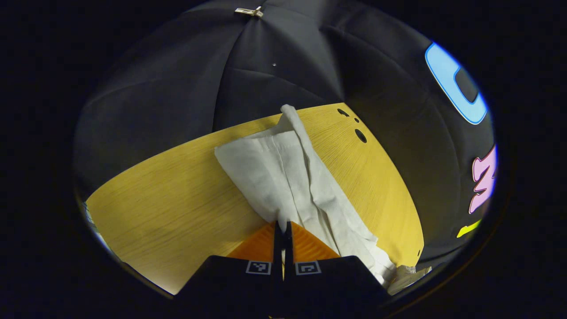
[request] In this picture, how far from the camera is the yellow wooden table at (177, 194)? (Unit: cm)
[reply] 10.6 cm
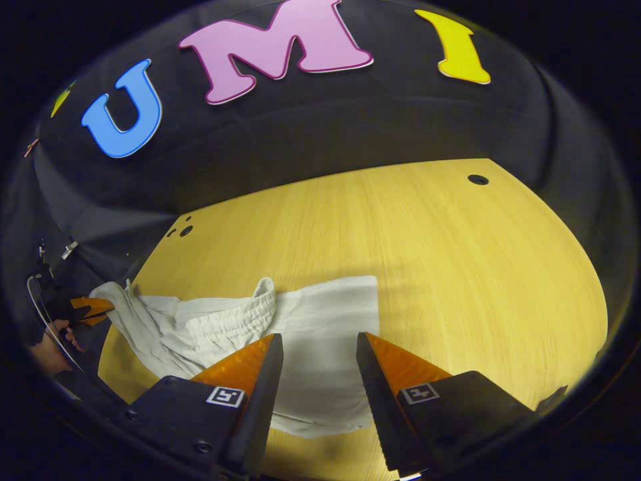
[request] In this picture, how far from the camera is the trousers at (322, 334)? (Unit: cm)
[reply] 24.4 cm
